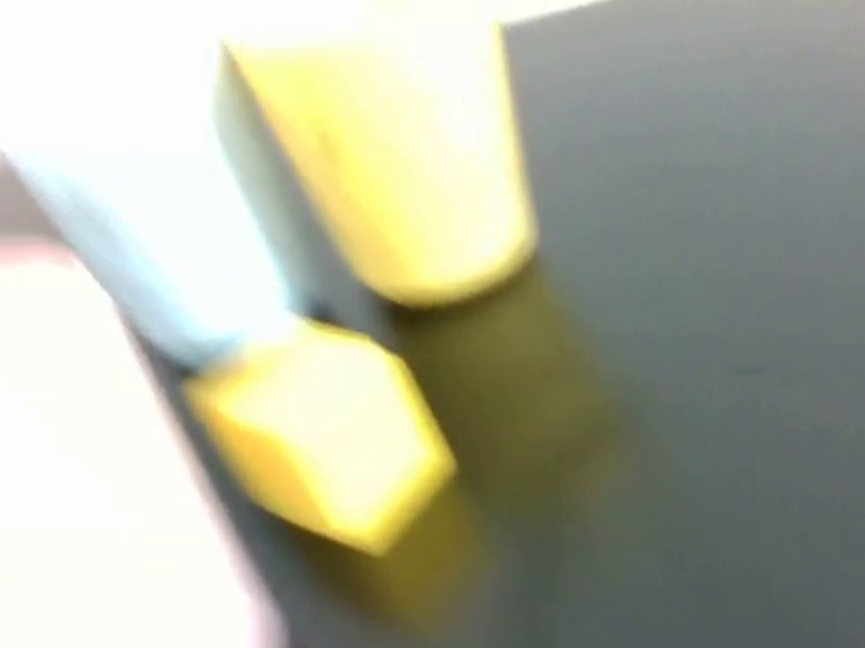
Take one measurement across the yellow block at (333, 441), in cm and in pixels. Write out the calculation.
Physical span ≈ 5.9 cm
Endpoints: (273, 348), (395, 537)
Span in pixels = √((395 - 273)² + (537 - 348)²) = 225 px
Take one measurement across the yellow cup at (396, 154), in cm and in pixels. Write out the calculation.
Physical span ≈ 6.7 cm
Endpoints: (303, 180), (515, 122)
Span in pixels = √((515 - 303)² + (180 - 122)²) = 220 px
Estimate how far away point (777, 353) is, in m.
0.298
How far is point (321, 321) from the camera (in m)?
0.379
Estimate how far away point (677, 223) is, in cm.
36.4
